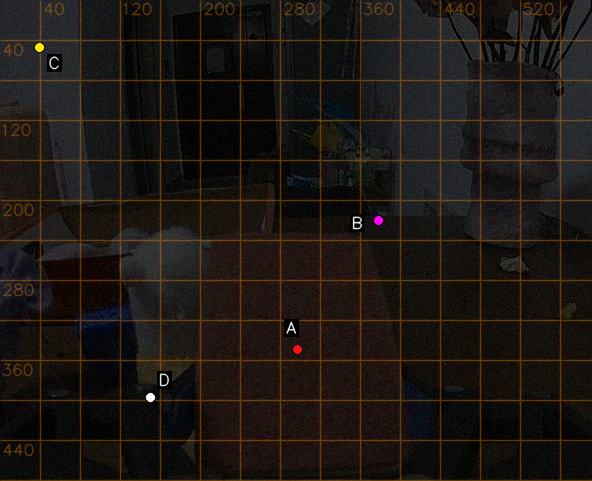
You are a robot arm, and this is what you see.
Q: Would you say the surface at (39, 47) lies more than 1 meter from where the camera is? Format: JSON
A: {"value": true}
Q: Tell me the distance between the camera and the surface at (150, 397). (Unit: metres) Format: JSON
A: {"value_m": 0.093}
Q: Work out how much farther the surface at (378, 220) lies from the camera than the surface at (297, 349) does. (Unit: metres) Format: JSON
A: {"value_m": 0.467}
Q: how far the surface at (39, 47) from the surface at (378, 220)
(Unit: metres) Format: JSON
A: {"value_m": 2.929}
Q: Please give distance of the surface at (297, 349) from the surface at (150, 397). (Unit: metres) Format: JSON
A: {"value_m": 0.047}
